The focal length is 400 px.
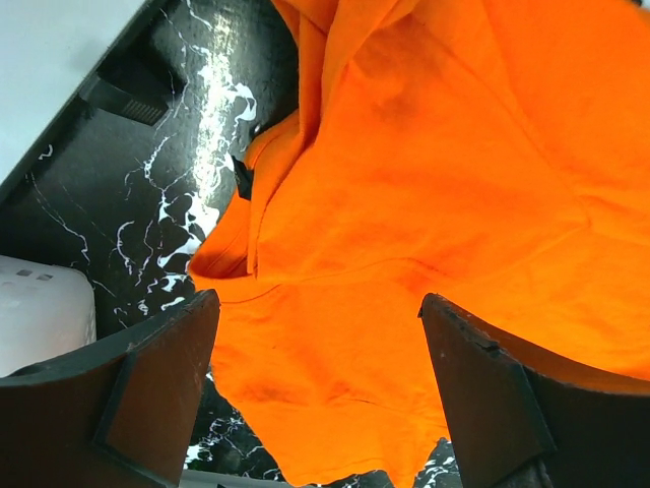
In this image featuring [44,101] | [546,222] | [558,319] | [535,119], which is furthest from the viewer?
[558,319]

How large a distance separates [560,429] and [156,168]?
0.202m

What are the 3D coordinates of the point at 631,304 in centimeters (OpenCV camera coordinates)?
(20.4, 3.8, 26.2)

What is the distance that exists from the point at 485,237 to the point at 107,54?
19.7 cm

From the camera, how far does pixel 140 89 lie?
162mm

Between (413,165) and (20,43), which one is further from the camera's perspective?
(413,165)

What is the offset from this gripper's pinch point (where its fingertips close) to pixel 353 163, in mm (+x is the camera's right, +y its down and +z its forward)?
(15, -60, 44)

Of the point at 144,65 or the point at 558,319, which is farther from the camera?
the point at 558,319

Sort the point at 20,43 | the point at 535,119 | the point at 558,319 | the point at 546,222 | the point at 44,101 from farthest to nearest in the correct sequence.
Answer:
the point at 558,319 > the point at 546,222 > the point at 535,119 > the point at 44,101 > the point at 20,43

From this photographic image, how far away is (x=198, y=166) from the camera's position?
20.4 centimetres

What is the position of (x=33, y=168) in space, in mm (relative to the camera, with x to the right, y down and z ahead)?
(-153, -41, 204)

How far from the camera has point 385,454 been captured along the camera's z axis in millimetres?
368

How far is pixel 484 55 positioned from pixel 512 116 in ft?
0.108

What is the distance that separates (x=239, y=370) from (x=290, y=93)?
19.6cm

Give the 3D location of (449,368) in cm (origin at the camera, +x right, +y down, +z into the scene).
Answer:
(3.8, 3.7, 12.1)

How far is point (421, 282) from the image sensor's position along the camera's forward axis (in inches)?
9.40

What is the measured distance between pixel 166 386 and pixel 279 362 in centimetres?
18.1

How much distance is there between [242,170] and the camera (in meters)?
0.185

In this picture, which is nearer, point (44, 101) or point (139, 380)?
point (139, 380)

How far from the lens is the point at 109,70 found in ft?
0.508

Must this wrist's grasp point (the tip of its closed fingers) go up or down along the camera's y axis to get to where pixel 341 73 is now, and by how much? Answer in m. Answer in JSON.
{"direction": "up", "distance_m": 0.079}

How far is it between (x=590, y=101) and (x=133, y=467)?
0.221 metres

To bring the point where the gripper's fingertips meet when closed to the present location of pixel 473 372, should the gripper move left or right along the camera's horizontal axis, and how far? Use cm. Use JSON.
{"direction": "right", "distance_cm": 4.0}

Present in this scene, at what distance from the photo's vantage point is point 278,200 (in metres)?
0.184

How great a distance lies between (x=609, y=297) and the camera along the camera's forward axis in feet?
0.848

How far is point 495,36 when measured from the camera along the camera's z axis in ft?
0.537

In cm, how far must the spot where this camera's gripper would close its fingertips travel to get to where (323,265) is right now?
6.4
